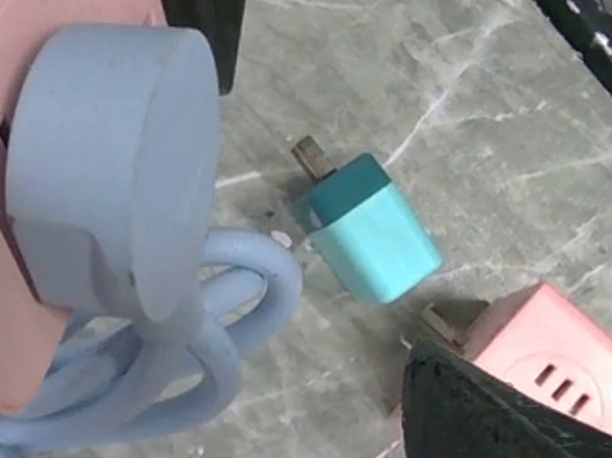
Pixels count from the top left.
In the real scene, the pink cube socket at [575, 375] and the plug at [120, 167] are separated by 20 cm, point to point.
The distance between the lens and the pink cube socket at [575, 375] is 25 cm.
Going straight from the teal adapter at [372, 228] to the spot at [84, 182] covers 19 cm.
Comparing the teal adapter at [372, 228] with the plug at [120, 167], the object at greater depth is the teal adapter.
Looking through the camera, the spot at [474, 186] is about 32 cm away.
